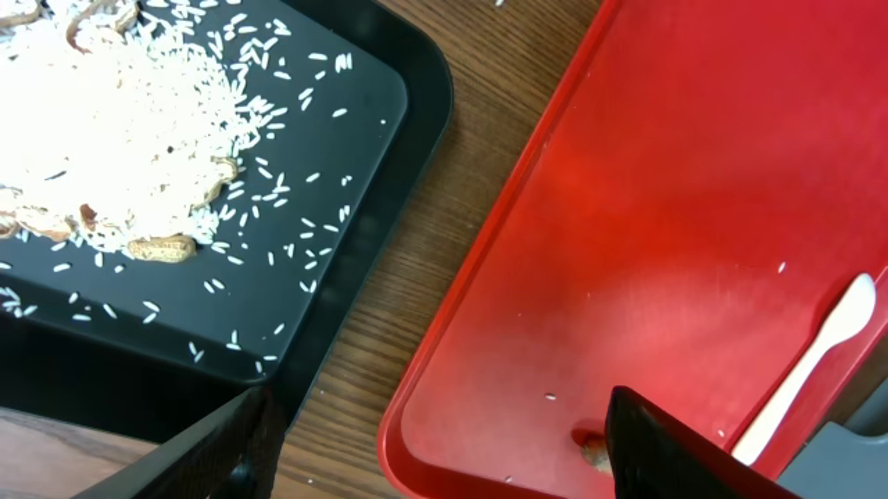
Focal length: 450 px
the red tray at (686, 229) lateral side - Right.
lateral correction for the black tray at (81, 380) - Left.
the red tray at (686, 229) depth value - 25.6cm.
the black tray at (81, 380) z distance from camera - 18.0cm.
